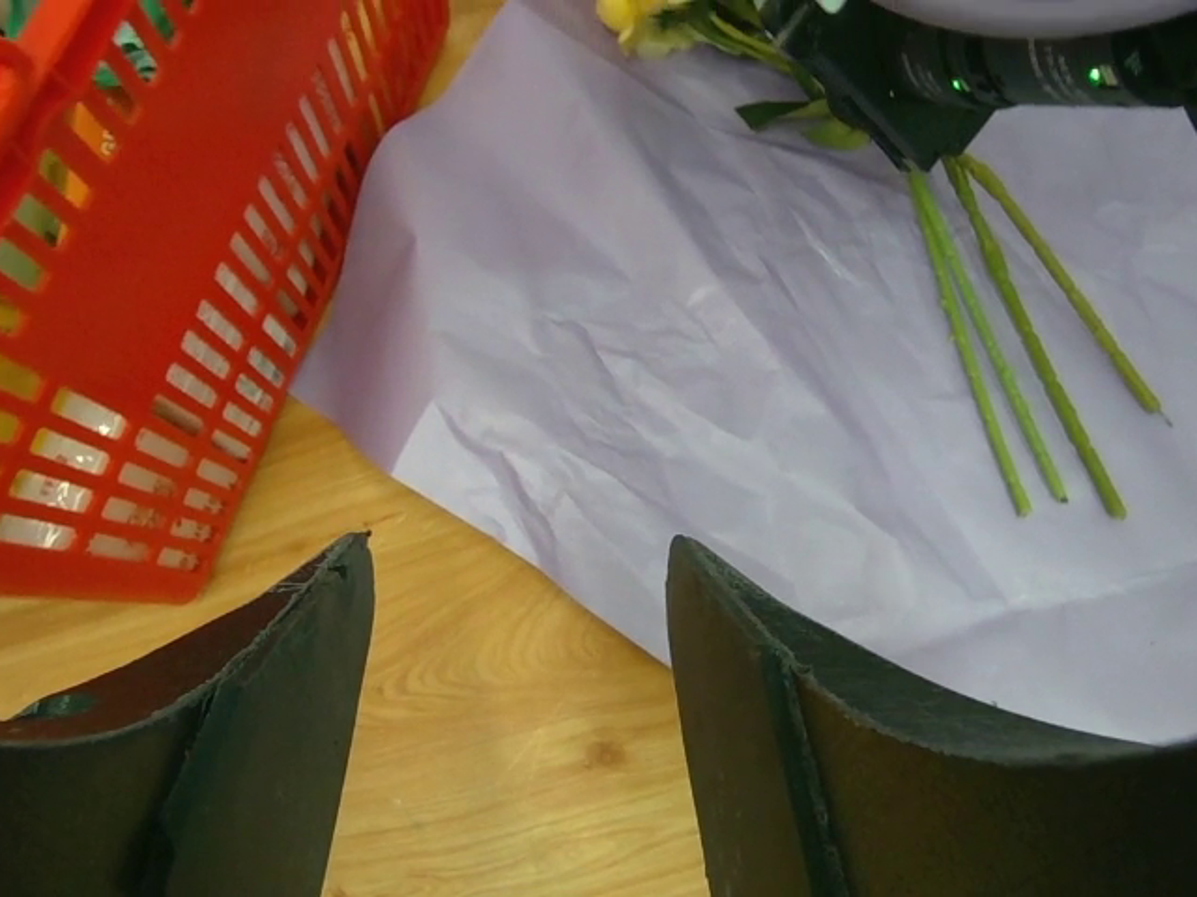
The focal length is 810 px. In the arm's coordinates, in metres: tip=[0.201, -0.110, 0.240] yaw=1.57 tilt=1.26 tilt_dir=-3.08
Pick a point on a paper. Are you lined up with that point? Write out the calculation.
Paper: at (634, 355)
Spot straight below the gripper: (610, 676)
Error right in the image ≈ 0.017 m
Error up in the image ≈ 0.151 m
Image right, in the arm's axes = (cos(yaw), sin(yaw)) = (cos(1.57), sin(1.57)) = (0.001, 1.000)
Image up, in the arm's axes = (-sin(yaw), cos(yaw)) = (-1.000, 0.001)
Move = error right · image right + error up · image up = 0.017 · (0.001, 1.000) + 0.151 · (-1.000, 0.001) = (-0.151, 0.017) m
Target = tip + move = (0.201, -0.110) + (-0.151, 0.017) = (0.050, -0.093) m
Length of the move = √((-0.151)² + 0.017²) = 0.152 m
Lined up (within 0.02 m)? 0.152 ≥ 0.02, so no
